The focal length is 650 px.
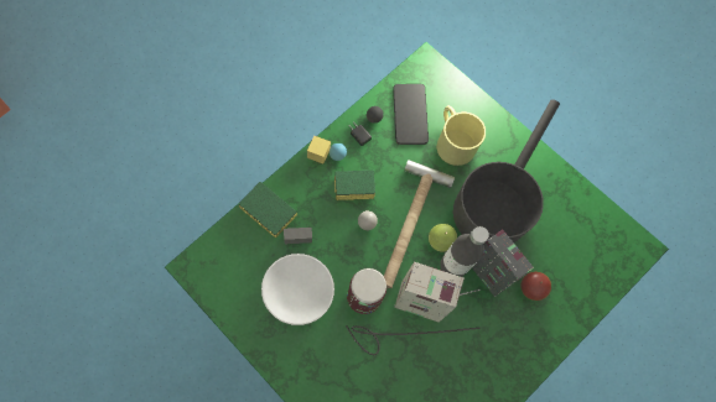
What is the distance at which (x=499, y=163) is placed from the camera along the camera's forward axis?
1.434 m

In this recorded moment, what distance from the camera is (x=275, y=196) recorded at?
144.1cm

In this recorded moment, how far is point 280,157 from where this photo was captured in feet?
7.333

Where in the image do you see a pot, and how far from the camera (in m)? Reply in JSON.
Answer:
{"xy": [503, 192], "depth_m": 1.506}

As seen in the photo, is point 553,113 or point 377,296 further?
point 553,113

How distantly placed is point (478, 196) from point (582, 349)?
0.863m

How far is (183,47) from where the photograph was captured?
92.88 inches

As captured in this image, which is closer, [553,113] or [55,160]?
[553,113]

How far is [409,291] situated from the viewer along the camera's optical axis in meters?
1.242

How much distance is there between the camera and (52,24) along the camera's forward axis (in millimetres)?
2357

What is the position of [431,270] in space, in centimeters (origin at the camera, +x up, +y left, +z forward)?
(-13.3, -13.9, 125.9)

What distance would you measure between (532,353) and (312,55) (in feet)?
4.620

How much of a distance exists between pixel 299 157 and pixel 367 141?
0.162m

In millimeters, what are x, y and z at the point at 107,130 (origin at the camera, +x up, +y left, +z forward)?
(249, 881, 2225)

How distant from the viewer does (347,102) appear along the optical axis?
232.6 centimetres

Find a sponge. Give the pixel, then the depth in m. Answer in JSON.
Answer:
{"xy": [268, 209], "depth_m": 1.429}

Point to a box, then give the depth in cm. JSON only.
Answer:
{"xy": [429, 292], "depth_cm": 124.4}

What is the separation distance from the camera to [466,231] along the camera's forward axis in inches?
56.54

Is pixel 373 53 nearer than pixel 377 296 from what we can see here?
No

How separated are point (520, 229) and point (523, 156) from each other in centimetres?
16.4

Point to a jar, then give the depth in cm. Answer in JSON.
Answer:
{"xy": [366, 291], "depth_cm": 128.5}
